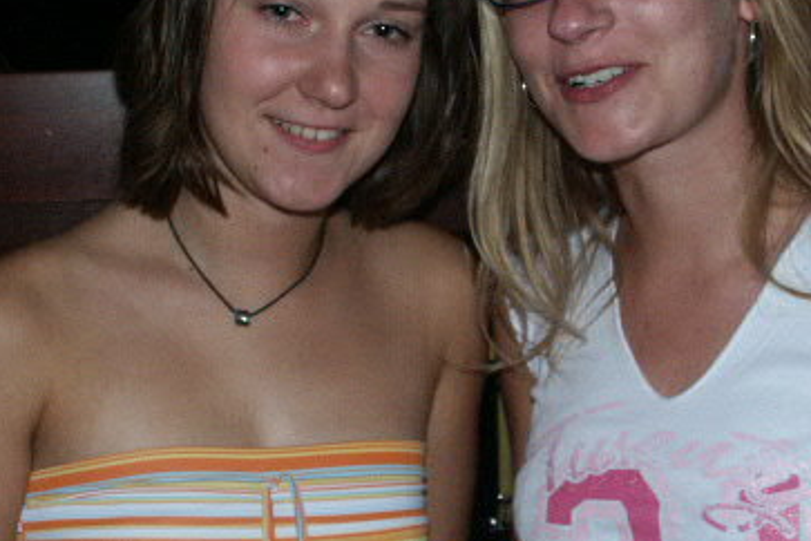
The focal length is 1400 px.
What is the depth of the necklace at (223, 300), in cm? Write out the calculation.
Opposite edges: (166, 226), (327, 226)
Physical span ~ 10.2 cm
Span in the image = 327 - 166 = 161 px
Distance from the camera = focal length * physical span / span in the image = 1400 * 10.2 / 161 = 88.7 cm
